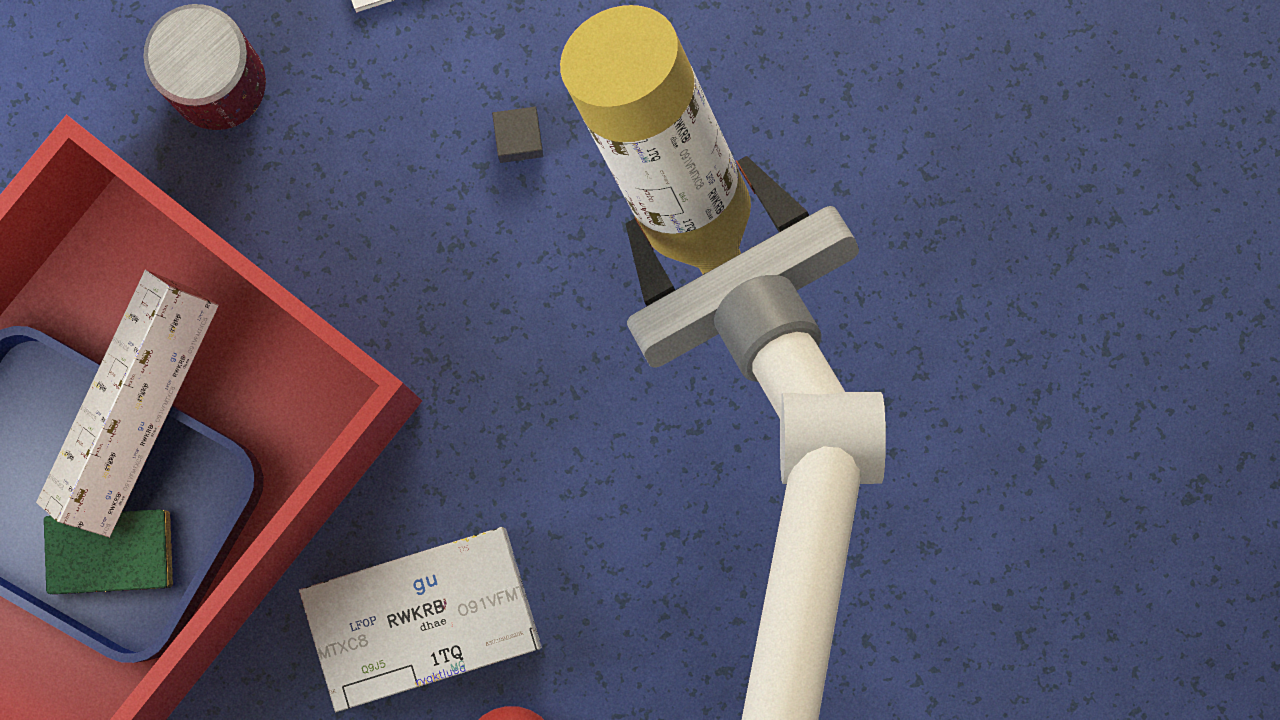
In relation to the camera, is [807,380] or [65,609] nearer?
[807,380]

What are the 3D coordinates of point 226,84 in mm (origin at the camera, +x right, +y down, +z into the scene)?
(-297, -198, 1896)

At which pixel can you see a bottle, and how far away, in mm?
(657, 134), 1649 mm

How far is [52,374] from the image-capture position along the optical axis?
198.2 centimetres

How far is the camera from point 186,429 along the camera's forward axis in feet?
6.491

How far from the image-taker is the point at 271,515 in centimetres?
197.6

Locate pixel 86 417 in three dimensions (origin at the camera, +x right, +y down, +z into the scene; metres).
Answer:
(-0.398, 0.041, 1.900)

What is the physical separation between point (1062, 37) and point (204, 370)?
697 mm

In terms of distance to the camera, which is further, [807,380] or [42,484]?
[42,484]

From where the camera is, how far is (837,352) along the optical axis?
1991 millimetres

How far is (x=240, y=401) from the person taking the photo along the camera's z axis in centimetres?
198.4

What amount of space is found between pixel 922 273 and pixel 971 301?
42 millimetres

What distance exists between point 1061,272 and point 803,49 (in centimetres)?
25.8

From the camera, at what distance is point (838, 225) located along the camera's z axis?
1.696 meters

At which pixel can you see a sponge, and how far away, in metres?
[110,557], 1.941 metres

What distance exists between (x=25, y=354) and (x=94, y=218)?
4.51 inches

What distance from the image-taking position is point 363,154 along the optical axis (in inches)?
78.87

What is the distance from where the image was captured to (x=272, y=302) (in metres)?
1.990

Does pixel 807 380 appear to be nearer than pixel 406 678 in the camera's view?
Yes
